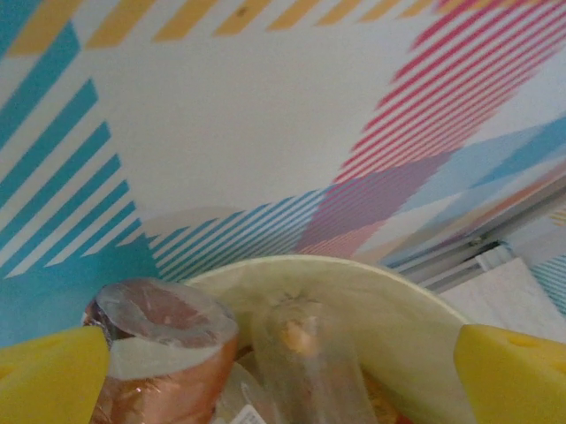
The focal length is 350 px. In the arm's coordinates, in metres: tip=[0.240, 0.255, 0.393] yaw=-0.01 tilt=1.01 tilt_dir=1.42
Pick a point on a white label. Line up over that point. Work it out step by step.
White label: pixel (248, 411)
Spot straight below the gripper: (228, 386)
Gap right in the image ≈ 0.012 m
Gap up in the image ≈ -0.014 m
Image right, in the arm's axes = (cos(yaw), sin(yaw)) = (cos(-0.01), sin(-0.01)) = (1.000, -0.010)
Image up, in the arm's axes = (-sin(yaw), cos(yaw)) = (0.010, 1.000)
Move = gap right × image right + gap up × image up = 0.012 × (1.000, -0.010) + (-0.014) × (0.010, 1.000) = (0.012, -0.014) m
New position = tip + move = (0.240, 0.255) + (0.012, -0.014) = (0.252, 0.241) m
Length of the move = √(0.012² + (-0.014)²) = 0.018 m
Lined up before moving (within 0.02 m)? 0.018 < 0.02, so yes
